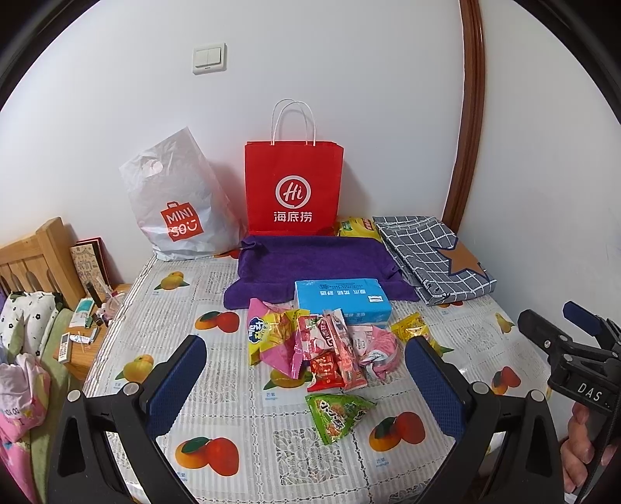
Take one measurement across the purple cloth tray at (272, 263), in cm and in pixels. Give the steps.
Physical size ≈ 34.4 cm
Edge pixels: (238, 272), (396, 265)
Size in pixels = √((396 - 238)² + (272 - 265)²) = 158 px
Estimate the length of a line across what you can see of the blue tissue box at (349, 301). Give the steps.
Physical size ≈ 15.4 cm
Edge pixels: (296, 303), (388, 300)
Size in pixels = √((388 - 296)² + (303 - 300)²) = 92 px
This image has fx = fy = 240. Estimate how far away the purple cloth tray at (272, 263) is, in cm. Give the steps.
Distance from the camera = focal length · physical size / size in pixels = 240 · 34.4 / 158 = 52.3 cm
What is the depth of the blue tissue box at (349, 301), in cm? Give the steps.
Distance from the camera = focal length · physical size / size in pixels = 240 · 15.4 / 92 = 40.2 cm
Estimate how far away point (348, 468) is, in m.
0.21
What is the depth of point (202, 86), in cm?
43.4
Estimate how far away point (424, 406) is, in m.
0.27
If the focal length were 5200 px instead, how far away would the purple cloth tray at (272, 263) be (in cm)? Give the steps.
Distance from the camera = focal length · physical size / size in pixels = 5200 · 34.4 / 158 = 1132.2 cm
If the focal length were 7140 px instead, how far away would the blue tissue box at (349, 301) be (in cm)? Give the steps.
Distance from the camera = focal length · physical size / size in pixels = 7140 · 15.4 / 92 = 1195.2 cm
